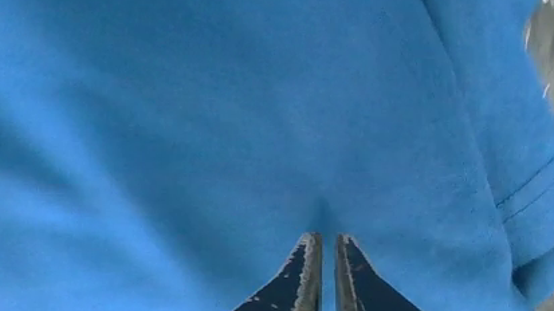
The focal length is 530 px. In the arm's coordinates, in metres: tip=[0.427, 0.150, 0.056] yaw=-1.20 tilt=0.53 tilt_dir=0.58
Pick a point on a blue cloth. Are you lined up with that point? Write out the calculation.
Blue cloth: pixel (180, 62)
Going straight down, the gripper lands at: (335, 214)
Offset right in the picture ≈ -0.046 m
Offset up in the picture ≈ 0.049 m
Picture right, in the arm's axes = (cos(yaw), sin(yaw)) = (cos(-1.20), sin(-1.20)) = (0.362, -0.932)
Picture up, in the arm's axes = (-sin(yaw), cos(yaw)) = (0.932, 0.362)
Move = offset right × picture right + offset up × picture up = -0.046 × (0.362, -0.932) + 0.049 × (0.932, 0.362) = (0.029, 0.061) m
New position = tip + move = (0.427, 0.150) + (0.029, 0.061) = (0.456, 0.211) m
Length of the move = √(0.029² + 0.061²) = 0.068 m
Lined up (within 0.02 m)? 0.068 ≥ 0.02, so no
